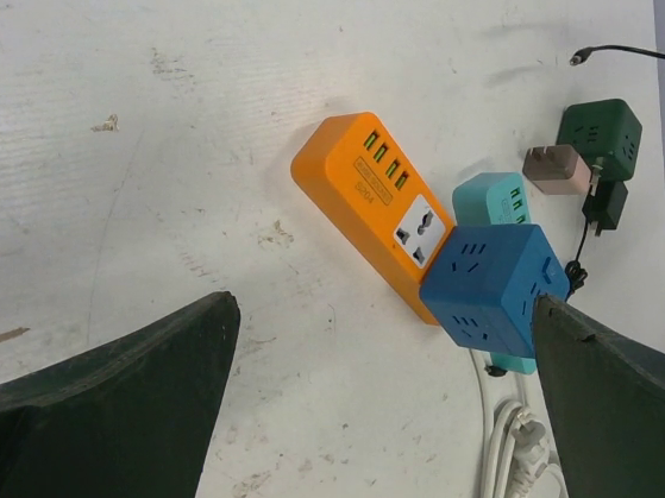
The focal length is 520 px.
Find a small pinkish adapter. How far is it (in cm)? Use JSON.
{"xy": [556, 168], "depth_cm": 42.4}
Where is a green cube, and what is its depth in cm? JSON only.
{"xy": [600, 139], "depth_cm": 44.8}
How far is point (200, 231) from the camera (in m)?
0.249
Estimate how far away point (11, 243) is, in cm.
19.7
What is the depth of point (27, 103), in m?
0.199
